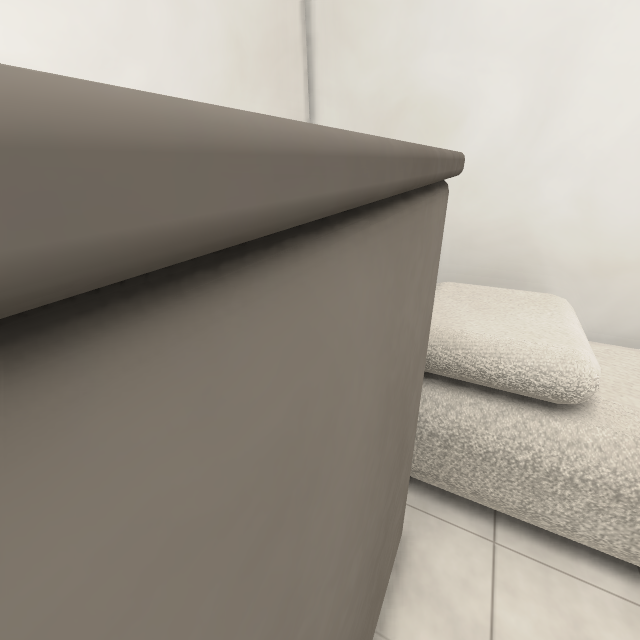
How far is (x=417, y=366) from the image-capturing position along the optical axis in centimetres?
47.7

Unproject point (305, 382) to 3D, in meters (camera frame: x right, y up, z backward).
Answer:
(-0.007, -0.029, -0.142)

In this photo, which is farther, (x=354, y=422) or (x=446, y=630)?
(x=446, y=630)

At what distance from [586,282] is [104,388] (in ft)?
4.333

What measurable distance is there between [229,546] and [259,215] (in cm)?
11.4

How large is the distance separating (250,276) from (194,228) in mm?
41

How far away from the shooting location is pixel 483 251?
1115 mm

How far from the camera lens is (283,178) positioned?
0.077 metres

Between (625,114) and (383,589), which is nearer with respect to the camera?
(383,589)

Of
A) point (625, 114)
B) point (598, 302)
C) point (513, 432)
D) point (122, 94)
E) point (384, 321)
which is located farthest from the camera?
point (598, 302)

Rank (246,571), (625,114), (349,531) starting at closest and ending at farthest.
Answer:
(246,571)
(349,531)
(625,114)

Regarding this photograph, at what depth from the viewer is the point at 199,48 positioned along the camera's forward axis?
754mm

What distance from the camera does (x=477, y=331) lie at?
72.9 cm

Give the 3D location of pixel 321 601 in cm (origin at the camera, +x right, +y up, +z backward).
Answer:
(0.1, -21.1, -23.3)

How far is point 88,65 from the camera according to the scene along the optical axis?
0.568 m

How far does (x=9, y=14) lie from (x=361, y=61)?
0.942 meters

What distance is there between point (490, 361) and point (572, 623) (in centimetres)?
56.0

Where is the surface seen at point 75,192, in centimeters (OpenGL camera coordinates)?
(-3.1, 1.6, -4.0)

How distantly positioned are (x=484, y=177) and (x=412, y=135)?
0.926ft

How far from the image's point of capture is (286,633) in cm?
17.9

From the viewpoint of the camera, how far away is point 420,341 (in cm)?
45.7

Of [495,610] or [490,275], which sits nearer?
[495,610]

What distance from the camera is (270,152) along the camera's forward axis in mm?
71
